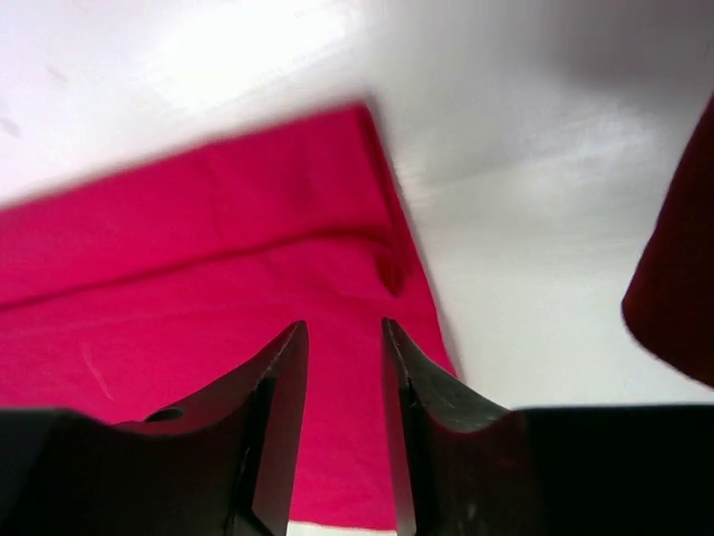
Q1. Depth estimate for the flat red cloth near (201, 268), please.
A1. 22.8 centimetres.

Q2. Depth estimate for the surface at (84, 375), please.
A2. 32.3 centimetres.

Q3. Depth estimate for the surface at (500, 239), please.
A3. 18.8 centimetres.

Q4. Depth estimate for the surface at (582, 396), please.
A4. 23.2 centimetres.

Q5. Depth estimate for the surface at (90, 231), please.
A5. 23.0 centimetres.

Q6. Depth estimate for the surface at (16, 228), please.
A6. 24.3 centimetres.

